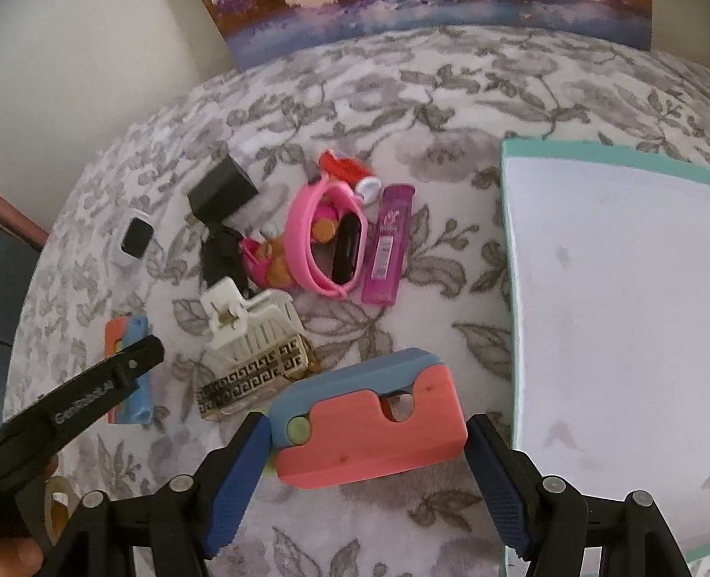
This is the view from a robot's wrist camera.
What's the range from the camera to the spot at pixel (576, 112)? Use a full sentence.
The distance between the lens and the spot at pixel (576, 112) is 20.1 cm.

The spot at pixel (357, 327) vs the spot at pixel (335, 380): is the first one nearer the camera? Yes or no?
no

Is the spot at pixel (566, 300) less than 8.8 cm out from the lens? Yes or no?
no

Which is the more faraway one, the spot at pixel (93, 183) or the spot at pixel (308, 435)? Use a full sentence.
Looking at the spot at pixel (93, 183) and the spot at pixel (308, 435), the one further back is the spot at pixel (93, 183).

Tell me the distance from the camera to the spot at pixel (325, 319). Use a full sentence.
From where the picture was taken, the spot at pixel (325, 319) is about 19.2 cm away.

The spot at pixel (566, 300) to the spot at pixel (357, 327), how far? Reply in plain English.
Straight-line distance, the spot at pixel (566, 300) to the spot at pixel (357, 327): 11.6 cm.

